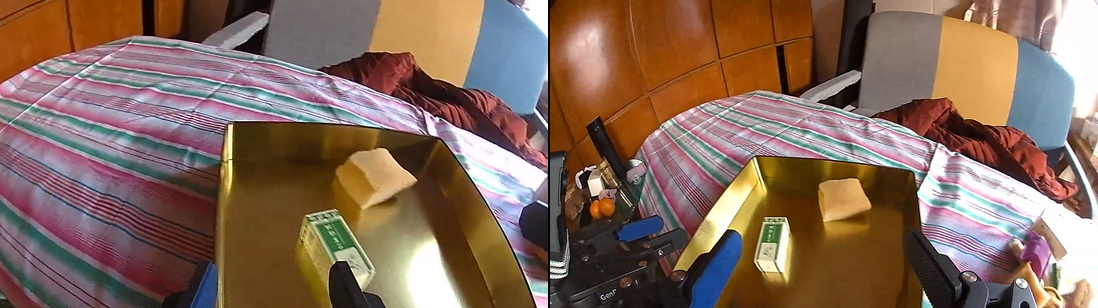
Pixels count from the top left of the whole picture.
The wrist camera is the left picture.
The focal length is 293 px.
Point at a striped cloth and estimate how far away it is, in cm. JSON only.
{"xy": [89, 154], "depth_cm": 32.1}
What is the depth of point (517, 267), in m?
0.201
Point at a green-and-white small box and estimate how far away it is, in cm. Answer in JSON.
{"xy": [326, 238], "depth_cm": 23.0}
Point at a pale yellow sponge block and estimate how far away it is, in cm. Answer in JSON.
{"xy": [375, 177], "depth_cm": 29.1}
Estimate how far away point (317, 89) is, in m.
0.482
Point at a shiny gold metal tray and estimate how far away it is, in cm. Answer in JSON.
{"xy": [482, 238], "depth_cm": 25.6}
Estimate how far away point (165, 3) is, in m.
0.991
